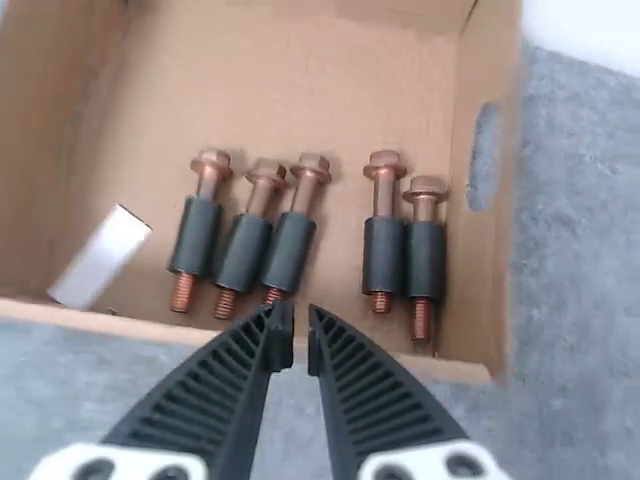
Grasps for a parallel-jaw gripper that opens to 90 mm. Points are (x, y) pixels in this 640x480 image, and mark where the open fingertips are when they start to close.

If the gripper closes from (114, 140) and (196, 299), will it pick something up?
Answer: No

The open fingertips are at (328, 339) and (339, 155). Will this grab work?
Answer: No

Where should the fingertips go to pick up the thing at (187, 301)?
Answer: [[158, 231], [337, 237]]

